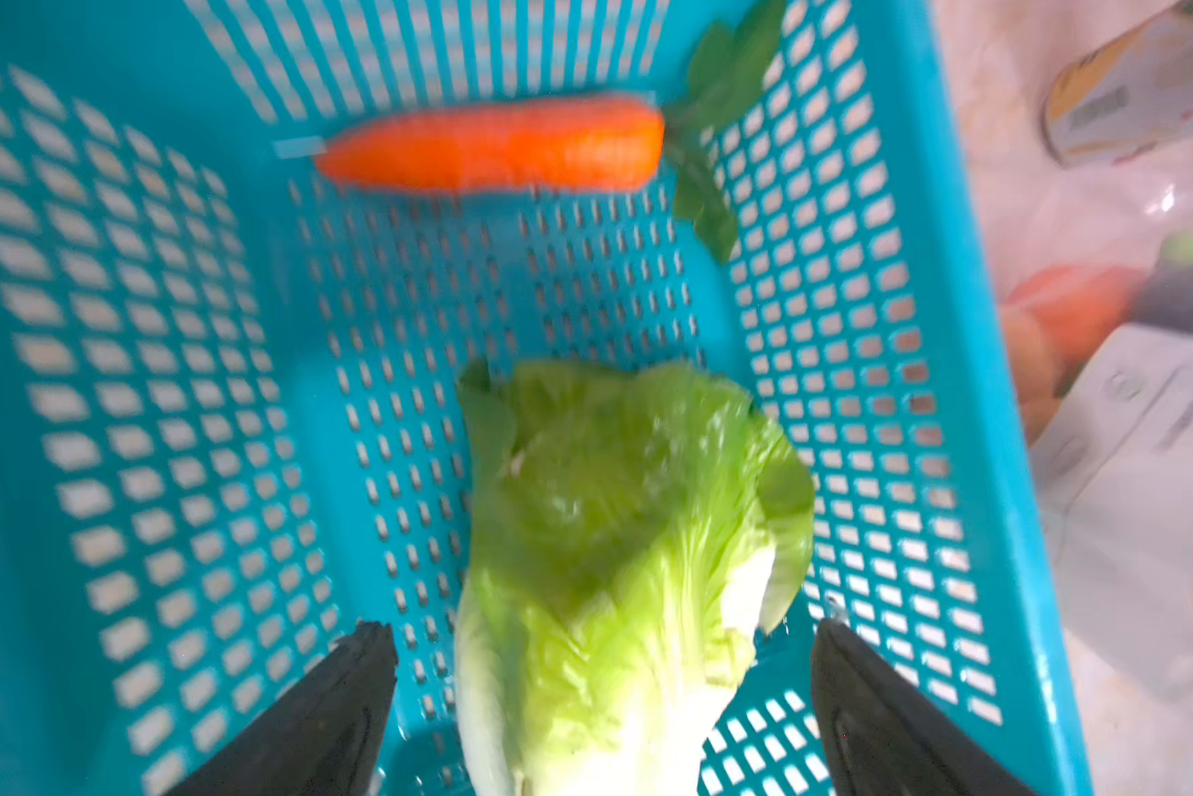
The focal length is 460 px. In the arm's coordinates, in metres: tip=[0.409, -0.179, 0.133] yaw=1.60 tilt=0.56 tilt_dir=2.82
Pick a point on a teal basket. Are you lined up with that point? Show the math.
Teal basket: at (208, 329)
Spot straight below the gripper: (564, 586)
Gap right in the picture ≈ -0.113 m
Gap up in the picture ≈ 0.072 m
Picture right, in the arm's axes = (cos(yaw), sin(yaw)) = (cos(1.60), sin(1.60)) = (-0.029, 1.000)
Picture up, in the arm's axes = (-sin(yaw), cos(yaw)) = (-1.000, -0.029)
Move = gap right * picture right + gap up * picture up = -0.113 * (-0.029, 1.000) + 0.072 * (-1.000, -0.029) = (-0.069, -0.115) m
New position = tip + move = (0.409, -0.179) + (-0.069, -0.115) = (0.340, -0.294) m
Distance to move = sqrt((-0.069)^2 + (-0.115)^2) = 0.134 m
Lined up (within 0.02 m)? 0.134 >= 0.02, so no
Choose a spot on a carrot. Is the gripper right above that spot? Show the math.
Carrot: at (569, 143)
Spot straight below the gripper: (564, 586)
Gap right in the picture ≈ 0.009 m
Gap up in the picture ≈ 0.151 m
Picture right, in the arm's axes = (cos(yaw), sin(yaw)) = (cos(1.60), sin(1.60)) = (-0.029, 1.000)
Picture up, in the arm's axes = (-sin(yaw), cos(yaw)) = (-1.000, -0.029)
Move = gap right * picture right + gap up * picture up = 0.009 * (-0.029, 1.000) + 0.151 * (-1.000, -0.029) = (-0.151, 0.005) m
New position = tip + move = (0.409, -0.179) + (-0.151, 0.005) = (0.258, -0.174) m
Distance to move = sqrt((-0.151)^2 + 0.005^2) = 0.151 m
Lined up (within 0.02 m)? 0.151 >= 0.02, so no
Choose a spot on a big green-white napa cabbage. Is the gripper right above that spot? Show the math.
Big green-white napa cabbage: at (642, 495)
Spot straight below the gripper: (564, 586)
Gap right in the picture ≈ 0.025 m
Gap up in the picture ≈ 0.022 m
Picture right, in the arm's axes = (cos(yaw), sin(yaw)) = (cos(1.60), sin(1.60)) = (-0.029, 1.000)
Picture up, in the arm's axes = (-sin(yaw), cos(yaw)) = (-1.000, -0.029)
Move = gap right * picture right + gap up * picture up = 0.025 * (-0.029, 1.000) + 0.022 * (-1.000, -0.029) = (-0.023, 0.024) m
New position = tip + move = (0.409, -0.179) + (-0.023, 0.024) = (0.386, -0.155) m
Distance to move = sqrt((-0.023)^2 + 0.024^2) = 0.033 m
Lined up (within 0.02 m)? 0.033 >= 0.02, so no
